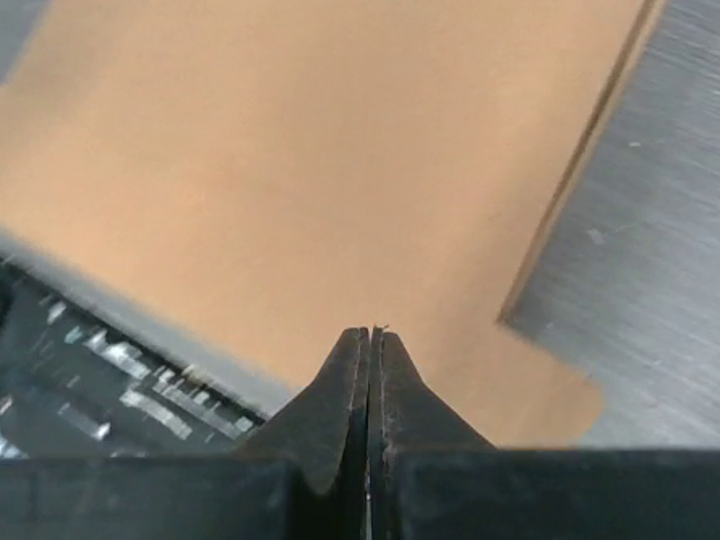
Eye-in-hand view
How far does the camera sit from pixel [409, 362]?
Roughly 12.1 cm.

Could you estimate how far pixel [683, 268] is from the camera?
Roughly 31.6 cm.

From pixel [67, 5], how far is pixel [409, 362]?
Roughly 28.0 cm.

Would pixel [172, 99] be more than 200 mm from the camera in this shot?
Yes.

